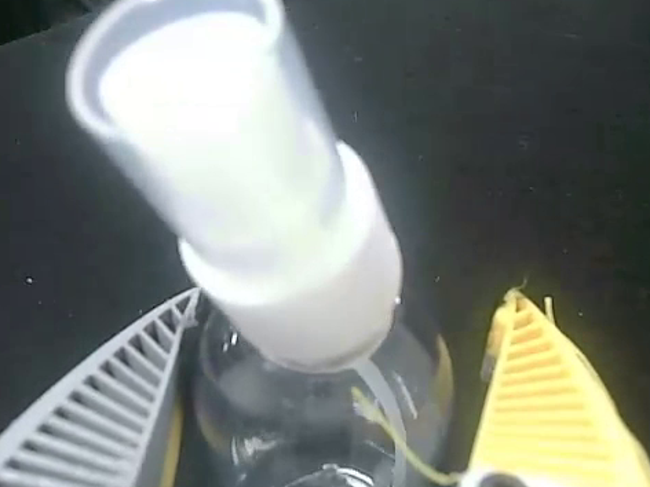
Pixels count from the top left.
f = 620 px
<question>Tell me how far into the scene the black table cloth at <544, 57> sits, measured from the camera. [mm]</question>
<answer>323</answer>
<question>From the black table cloth at <544, 57>, how far is point <617, 189>, in mm?</question>
<answer>100</answer>
<question>At what distance from the camera does point <617, 189> appear, in mm?</question>
<answer>254</answer>
<question>Range to point <389, 158>, in mm?</question>
<answer>278</answer>
<question>Identify whichever of point <17, 132> and point <124, 212> lies farther from the camera.</question>
<answer>point <17, 132></answer>
<question>Report the depth value at point <495, 458>. [mm]</question>
<answer>88</answer>
<question>Which of the two, point <577, 417> or point <528, 259>, is further from the camera?</question>
<answer>point <528, 259></answer>
<question>In the actual world, point <17, 132> is how far from point <528, 259>, in mm?</question>
<answer>252</answer>
